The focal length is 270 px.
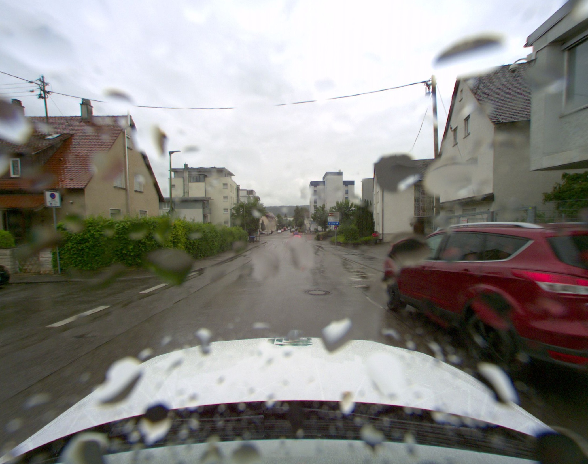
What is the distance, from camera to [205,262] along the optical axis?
16.2 metres

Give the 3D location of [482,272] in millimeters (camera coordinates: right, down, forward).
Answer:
(2131, 456, 3197)

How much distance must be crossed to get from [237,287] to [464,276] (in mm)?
6134

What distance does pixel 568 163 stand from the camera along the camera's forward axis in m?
7.80

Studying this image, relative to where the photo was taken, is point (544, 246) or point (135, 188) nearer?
point (544, 246)

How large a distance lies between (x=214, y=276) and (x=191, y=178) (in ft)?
176

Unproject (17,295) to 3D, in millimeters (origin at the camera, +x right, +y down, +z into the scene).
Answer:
(-8093, 1847, 7759)

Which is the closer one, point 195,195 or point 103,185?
point 103,185

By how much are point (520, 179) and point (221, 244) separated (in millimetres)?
20595

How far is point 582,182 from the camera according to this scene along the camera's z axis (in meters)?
11.4

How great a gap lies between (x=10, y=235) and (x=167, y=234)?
6.35 metres

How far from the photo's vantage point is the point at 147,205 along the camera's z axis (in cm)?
2054

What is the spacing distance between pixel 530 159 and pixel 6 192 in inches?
895

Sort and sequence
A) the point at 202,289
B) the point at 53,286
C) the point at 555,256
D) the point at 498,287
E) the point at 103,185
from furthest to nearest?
the point at 103,185, the point at 53,286, the point at 202,289, the point at 498,287, the point at 555,256

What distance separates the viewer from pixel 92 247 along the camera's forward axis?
36.9 feet

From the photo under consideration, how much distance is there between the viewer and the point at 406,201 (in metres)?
31.0

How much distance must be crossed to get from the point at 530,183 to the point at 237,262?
51.8 feet

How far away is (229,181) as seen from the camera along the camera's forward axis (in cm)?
6040

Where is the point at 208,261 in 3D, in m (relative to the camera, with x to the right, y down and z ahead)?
(-5.29, 1.79, 16.60)

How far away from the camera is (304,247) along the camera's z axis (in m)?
34.6

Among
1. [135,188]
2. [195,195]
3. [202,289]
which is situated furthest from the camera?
[195,195]

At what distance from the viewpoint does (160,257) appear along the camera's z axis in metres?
13.6

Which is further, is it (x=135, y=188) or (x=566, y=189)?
(x=135, y=188)
